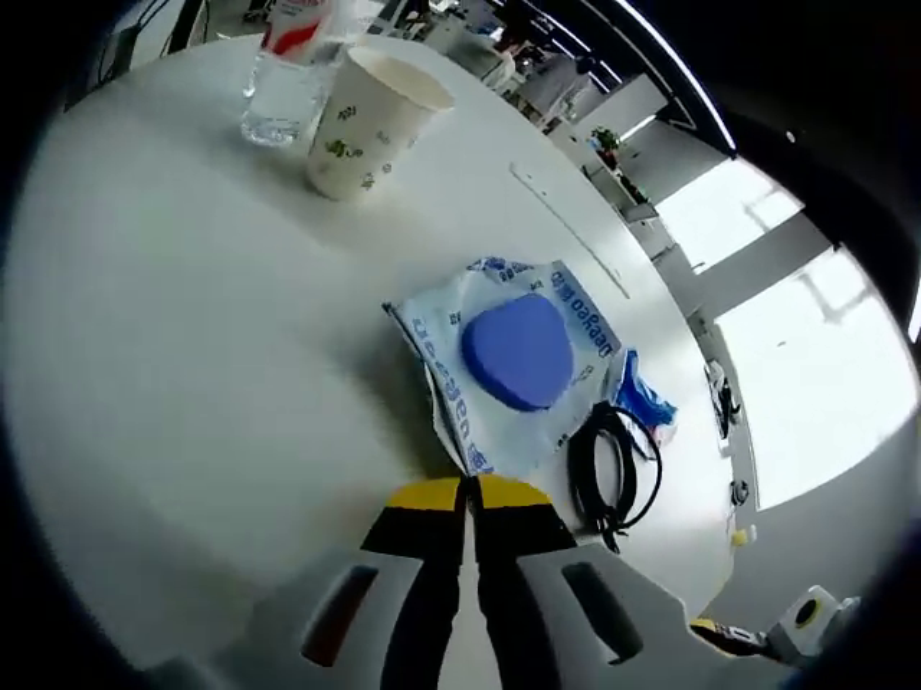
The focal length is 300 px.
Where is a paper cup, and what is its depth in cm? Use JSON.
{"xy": [382, 104], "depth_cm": 10.0}
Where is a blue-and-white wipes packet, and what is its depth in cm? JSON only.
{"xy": [487, 437], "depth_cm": 14.4}
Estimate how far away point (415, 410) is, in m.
0.137
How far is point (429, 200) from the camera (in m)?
0.213
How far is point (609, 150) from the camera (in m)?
2.717
